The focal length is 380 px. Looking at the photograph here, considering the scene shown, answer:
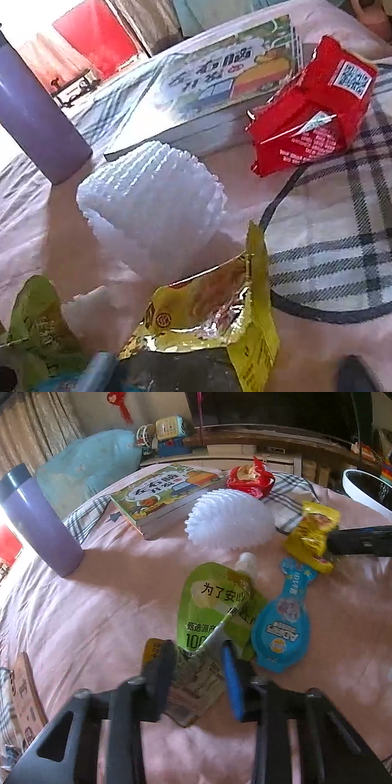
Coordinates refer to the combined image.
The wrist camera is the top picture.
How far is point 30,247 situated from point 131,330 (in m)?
0.187

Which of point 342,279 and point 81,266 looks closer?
point 342,279

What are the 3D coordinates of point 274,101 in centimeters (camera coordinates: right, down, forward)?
(3.8, -4.7, 18.2)

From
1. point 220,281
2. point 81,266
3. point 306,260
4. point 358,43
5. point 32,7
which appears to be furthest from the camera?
point 32,7

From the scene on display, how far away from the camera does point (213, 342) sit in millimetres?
107

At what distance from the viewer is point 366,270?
139mm

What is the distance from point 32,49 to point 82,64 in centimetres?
52.2

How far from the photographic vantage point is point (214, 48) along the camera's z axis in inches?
14.66

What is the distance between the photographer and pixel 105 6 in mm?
3113

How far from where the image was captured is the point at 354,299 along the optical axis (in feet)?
0.435

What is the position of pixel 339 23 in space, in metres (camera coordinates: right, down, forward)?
(0.138, -0.179, 0.338)

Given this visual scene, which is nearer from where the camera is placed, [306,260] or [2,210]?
[306,260]

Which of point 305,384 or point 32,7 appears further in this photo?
point 32,7

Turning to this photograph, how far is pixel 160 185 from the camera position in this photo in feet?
0.590

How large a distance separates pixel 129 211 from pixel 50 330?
0.259 ft

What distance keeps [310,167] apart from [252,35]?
0.205 m

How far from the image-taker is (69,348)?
0.182 meters

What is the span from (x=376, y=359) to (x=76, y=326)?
15.1 cm

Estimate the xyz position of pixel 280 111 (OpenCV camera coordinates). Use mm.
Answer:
(39, -41, 176)

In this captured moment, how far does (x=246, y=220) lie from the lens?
19.9cm

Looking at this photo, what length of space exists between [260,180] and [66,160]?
256 mm

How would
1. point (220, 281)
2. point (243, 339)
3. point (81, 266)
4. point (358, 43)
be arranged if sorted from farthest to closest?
1. point (358, 43)
2. point (81, 266)
3. point (220, 281)
4. point (243, 339)

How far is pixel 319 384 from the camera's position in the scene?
115 mm
